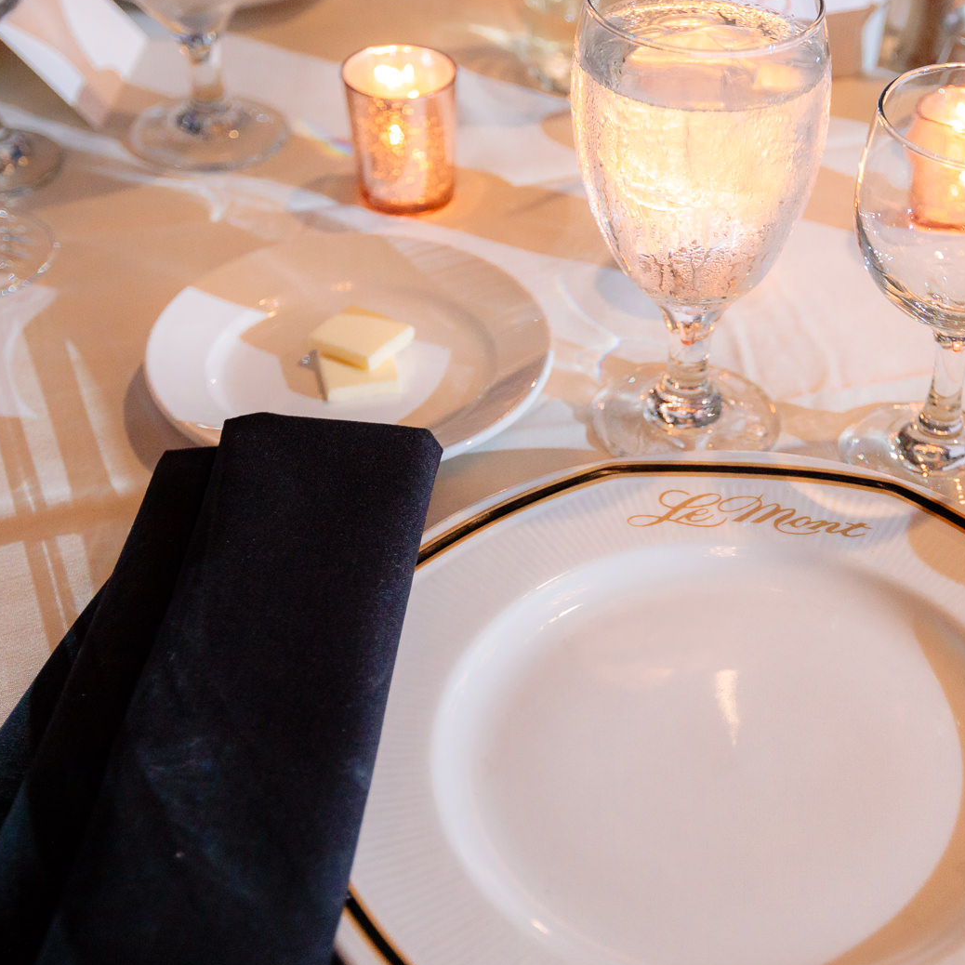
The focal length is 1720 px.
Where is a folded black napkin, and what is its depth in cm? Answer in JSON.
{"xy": [159, 798], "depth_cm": 47.1}
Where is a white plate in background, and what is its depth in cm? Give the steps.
Position in the image: (323, 280)
Endpoints: (152, 337), (551, 337)
Span in the image = 551 - 152 = 399 px
Physical span ~ 16.6 cm
Depth = focal length * physical span / span in the image = 1720 * 16.6 / 399 = 71.6 cm
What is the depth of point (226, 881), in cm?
45.7
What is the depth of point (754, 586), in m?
0.608
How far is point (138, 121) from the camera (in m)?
0.872
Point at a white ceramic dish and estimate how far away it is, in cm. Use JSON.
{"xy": [762, 805], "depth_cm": 53.7}
